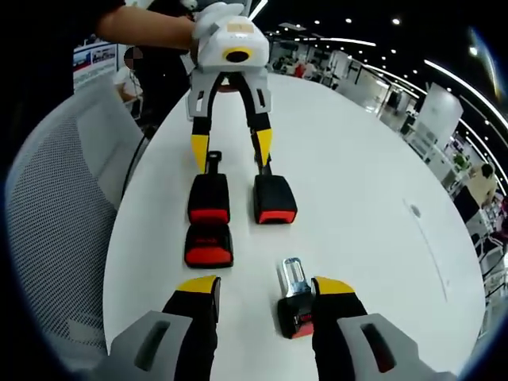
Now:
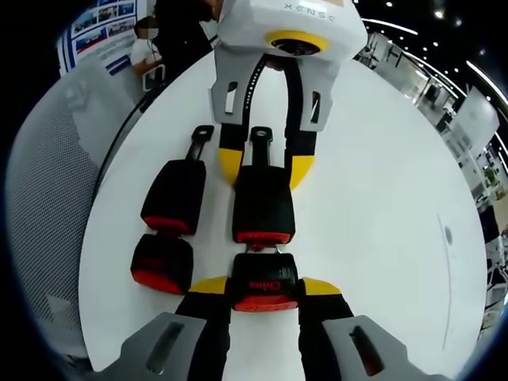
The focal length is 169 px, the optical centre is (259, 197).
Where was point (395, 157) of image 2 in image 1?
[357, 161]
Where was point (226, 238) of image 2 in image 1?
[250, 223]
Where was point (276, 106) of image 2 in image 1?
hidden
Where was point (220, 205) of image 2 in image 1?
[240, 203]
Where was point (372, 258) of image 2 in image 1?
[352, 227]
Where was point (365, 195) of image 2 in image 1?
[337, 189]
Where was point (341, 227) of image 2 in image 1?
[324, 209]
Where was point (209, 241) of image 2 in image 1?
[238, 227]
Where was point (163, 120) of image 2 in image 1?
[172, 146]
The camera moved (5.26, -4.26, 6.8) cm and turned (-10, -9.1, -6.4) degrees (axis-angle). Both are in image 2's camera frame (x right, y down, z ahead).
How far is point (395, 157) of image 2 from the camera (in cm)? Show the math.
Same point in image 1: (357, 161)
Lens distortion: too large to triangulate
Depth ≈ 24.7 cm
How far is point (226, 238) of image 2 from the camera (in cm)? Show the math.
Same point in image 1: (250, 223)
Lens distortion: small
Corrected for the turn = (250, 223) rotated by (10, 9.1, 6.4) degrees = (276, 194)
Disparity in x = 276 - 226 = 50 px
Pixels from centre = 276 - 259 = 17 px
Depth = (focal length · move right - pixels from centre · move ahead) / disparity = (169 · 5.26 - 17 · 6.8) / 50 = (888.94 - 115.6) / 50 = 773.34 / 50 = 15.5 cm
